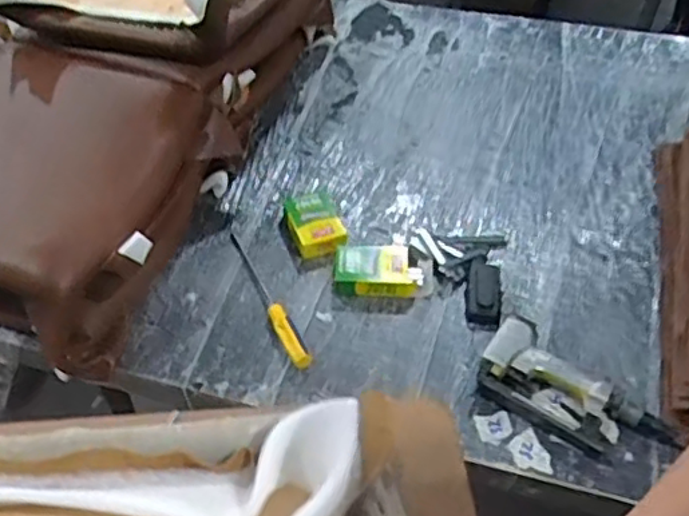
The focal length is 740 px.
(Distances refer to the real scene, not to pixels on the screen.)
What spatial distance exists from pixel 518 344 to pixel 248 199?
515 mm

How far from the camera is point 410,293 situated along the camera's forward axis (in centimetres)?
114.6

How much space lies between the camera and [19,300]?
987mm

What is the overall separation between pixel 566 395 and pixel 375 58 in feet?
2.781

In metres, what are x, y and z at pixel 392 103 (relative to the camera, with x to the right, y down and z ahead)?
(0.093, -0.304, 1.511)

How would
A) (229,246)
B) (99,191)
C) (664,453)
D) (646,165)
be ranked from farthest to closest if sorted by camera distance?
(646,165) → (229,246) → (99,191) → (664,453)

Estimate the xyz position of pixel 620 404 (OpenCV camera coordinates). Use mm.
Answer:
(360, 194, 1008)

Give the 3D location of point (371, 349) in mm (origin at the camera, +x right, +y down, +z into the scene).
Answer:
(38, 135, 1093)

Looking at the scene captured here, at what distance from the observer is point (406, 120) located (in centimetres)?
140.9

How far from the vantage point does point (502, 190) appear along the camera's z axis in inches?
51.50

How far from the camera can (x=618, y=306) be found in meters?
1.149

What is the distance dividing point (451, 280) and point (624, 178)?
0.398 metres

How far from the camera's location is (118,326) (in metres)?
1.090

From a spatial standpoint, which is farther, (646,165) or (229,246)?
(646,165)

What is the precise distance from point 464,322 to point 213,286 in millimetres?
388

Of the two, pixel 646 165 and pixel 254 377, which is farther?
pixel 646 165

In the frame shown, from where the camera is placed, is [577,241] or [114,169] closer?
[114,169]

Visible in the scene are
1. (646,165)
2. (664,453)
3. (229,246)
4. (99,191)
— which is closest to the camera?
(664,453)

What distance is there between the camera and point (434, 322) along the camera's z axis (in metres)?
1.115

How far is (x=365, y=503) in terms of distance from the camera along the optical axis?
1.770ft

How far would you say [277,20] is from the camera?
4.699 ft

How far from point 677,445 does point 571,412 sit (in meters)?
0.134

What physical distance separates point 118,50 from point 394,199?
1.759 ft
